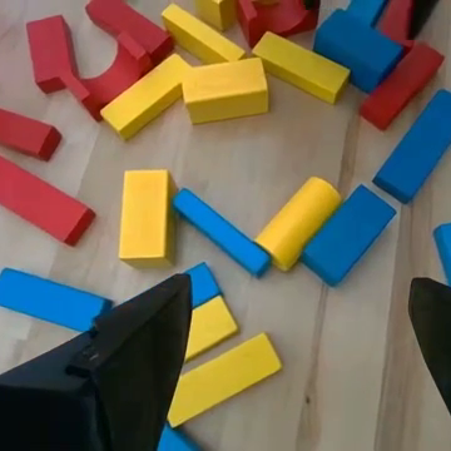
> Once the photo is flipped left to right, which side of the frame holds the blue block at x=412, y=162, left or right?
Left.
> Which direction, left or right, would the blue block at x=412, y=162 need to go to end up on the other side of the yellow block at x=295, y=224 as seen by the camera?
Left.
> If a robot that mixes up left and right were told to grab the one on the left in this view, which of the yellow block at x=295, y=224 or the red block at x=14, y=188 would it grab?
The yellow block.
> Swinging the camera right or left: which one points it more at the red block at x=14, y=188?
Left.
